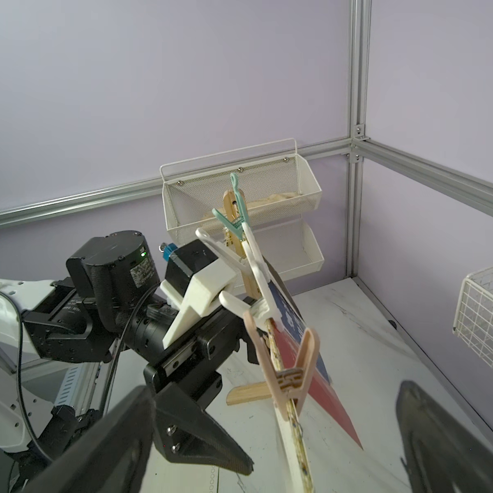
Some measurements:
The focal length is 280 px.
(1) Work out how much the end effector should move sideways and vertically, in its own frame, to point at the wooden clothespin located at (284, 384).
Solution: To center the wooden clothespin located at (284, 384) on the tool axis, the gripper moves 7 millimetres to the right and 47 millimetres down.
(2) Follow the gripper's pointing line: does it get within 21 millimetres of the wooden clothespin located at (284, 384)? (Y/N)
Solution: N
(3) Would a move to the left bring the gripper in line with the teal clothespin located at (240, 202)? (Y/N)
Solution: Y
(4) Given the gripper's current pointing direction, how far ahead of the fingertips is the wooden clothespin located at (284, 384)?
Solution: The wooden clothespin located at (284, 384) is 41 millimetres ahead.
